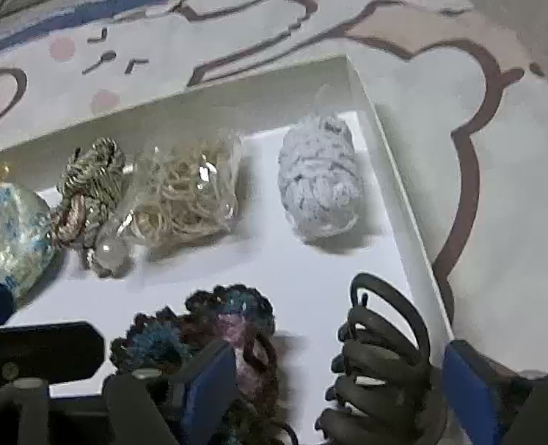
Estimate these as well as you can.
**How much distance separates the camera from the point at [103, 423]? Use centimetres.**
I'd estimate 8.7 centimetres.

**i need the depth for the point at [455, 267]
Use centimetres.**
28.6 centimetres or so.

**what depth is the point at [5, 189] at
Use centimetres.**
I'd say 36.7 centimetres.

